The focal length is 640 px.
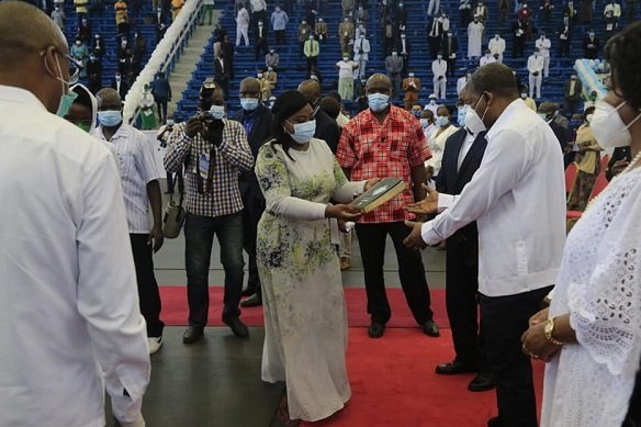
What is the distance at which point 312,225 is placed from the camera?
316cm

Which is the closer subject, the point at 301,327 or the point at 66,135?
the point at 66,135

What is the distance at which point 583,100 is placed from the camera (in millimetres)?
15060

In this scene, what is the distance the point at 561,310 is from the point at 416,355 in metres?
2.40

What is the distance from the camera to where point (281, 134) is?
10.3ft

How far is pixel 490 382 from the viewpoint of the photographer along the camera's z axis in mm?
3526

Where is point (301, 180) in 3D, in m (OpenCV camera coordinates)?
(-0.09, -0.16, 3.10)

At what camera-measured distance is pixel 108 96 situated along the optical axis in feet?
12.8

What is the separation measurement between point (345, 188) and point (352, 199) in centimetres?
7

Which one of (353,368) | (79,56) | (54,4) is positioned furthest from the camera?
(54,4)

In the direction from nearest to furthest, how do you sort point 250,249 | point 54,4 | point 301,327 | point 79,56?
point 301,327 < point 250,249 < point 79,56 < point 54,4

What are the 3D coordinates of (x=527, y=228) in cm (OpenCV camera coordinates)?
(79, 6, 245)

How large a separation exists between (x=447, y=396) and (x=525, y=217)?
139 cm

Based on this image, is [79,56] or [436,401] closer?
[436,401]

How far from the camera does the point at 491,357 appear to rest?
2618 mm

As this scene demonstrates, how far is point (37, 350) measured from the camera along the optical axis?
59.1 inches

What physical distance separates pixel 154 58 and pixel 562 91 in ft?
35.4

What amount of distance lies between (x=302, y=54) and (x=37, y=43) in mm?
17583

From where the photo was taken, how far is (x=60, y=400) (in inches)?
60.2

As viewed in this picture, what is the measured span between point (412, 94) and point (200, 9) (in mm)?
9567

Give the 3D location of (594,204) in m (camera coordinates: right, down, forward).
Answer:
(0.68, -0.02, 1.60)

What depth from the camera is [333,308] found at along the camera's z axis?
10.5 feet

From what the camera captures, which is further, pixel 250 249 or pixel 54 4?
pixel 54 4
